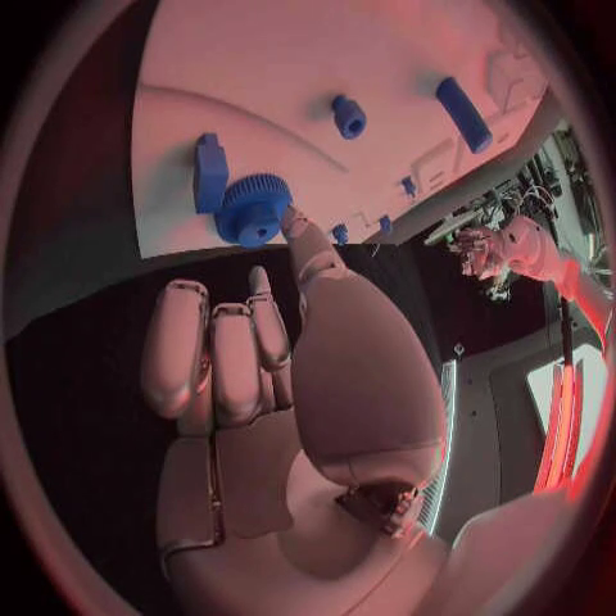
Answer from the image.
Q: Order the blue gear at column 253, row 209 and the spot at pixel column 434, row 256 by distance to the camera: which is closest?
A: The blue gear at column 253, row 209
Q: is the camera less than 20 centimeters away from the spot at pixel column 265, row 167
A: Yep
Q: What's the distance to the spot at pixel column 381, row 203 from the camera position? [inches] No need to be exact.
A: About 8 inches
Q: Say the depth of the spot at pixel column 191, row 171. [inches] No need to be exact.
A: About 3 inches
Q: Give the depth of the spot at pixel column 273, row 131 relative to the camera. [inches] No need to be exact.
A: About 3 inches
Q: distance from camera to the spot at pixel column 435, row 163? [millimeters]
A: About 134 millimeters
